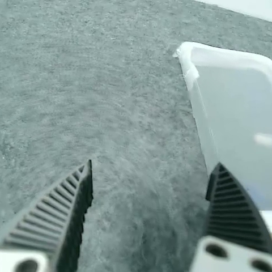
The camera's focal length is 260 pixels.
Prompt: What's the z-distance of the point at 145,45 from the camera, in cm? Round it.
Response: 31cm

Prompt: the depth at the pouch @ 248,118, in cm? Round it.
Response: 25cm

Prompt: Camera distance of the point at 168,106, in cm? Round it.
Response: 27cm

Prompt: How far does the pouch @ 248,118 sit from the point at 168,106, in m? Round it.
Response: 0.08m

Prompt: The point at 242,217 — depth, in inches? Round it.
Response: 4in

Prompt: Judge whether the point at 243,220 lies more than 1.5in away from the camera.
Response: Yep

